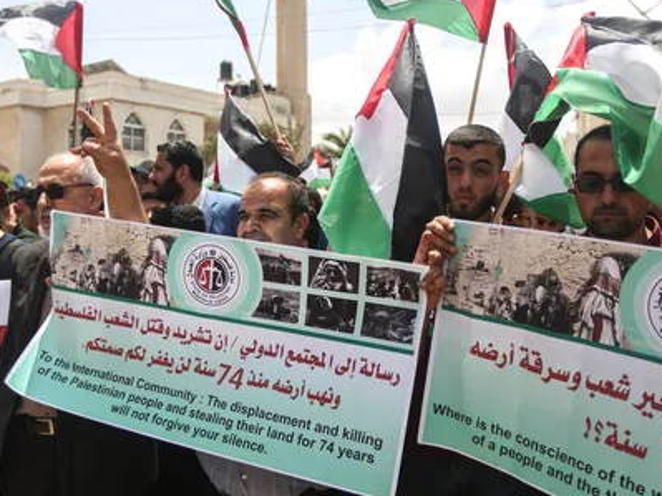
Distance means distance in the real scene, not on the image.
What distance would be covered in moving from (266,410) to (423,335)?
606 millimetres

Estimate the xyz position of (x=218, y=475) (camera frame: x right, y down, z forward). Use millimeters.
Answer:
(-413, 828, 2580)

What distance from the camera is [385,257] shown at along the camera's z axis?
2.68 m

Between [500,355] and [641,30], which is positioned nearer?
[500,355]

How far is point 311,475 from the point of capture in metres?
2.33

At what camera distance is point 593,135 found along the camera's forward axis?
2526 millimetres

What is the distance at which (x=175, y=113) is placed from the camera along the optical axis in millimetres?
39464

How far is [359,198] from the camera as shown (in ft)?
9.03

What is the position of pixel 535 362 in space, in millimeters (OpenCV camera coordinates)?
(625, 350, 2185)

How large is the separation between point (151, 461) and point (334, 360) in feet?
3.51

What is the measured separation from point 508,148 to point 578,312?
2214mm

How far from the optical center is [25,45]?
598 centimetres

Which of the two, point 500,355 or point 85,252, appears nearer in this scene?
point 500,355

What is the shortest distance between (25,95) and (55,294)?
39491mm

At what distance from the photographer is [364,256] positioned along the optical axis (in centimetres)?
257

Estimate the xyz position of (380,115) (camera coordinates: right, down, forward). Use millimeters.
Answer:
(196, -524, 2751)

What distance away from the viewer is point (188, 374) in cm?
257

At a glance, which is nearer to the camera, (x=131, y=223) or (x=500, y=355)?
(x=500, y=355)

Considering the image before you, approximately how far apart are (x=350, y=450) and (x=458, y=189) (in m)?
1.19

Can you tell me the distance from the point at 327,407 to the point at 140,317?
2.69ft

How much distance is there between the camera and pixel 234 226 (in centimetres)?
462
